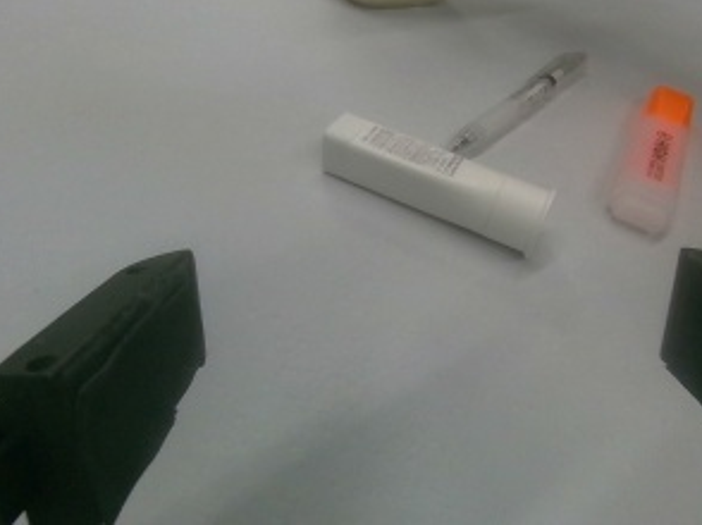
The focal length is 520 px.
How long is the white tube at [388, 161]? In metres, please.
~0.088 meters

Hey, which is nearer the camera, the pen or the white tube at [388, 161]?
the white tube

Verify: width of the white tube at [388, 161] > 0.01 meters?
yes

